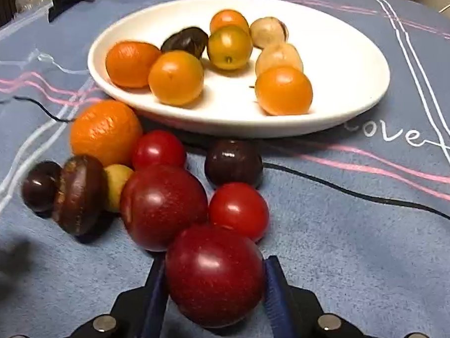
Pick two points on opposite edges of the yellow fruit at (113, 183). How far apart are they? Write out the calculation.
Physical size ≈ 2.5 cm
Opposite edges: (104, 208), (121, 164)
Size in the image = √((121 − 104)² + (208 − 164)²) = 47 px
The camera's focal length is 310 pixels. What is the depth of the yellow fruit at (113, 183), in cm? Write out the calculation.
Depth = focal length × physical size ÷ size in the image = 310 × 2.5 ÷ 47 = 16.5 cm
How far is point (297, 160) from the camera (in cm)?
17.9
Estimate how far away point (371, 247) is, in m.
0.140
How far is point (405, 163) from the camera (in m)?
0.174
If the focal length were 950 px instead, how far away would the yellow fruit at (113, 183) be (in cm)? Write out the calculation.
Depth = focal length × physical size ÷ size in the image = 950 × 2.5 ÷ 47 = 50.5 cm
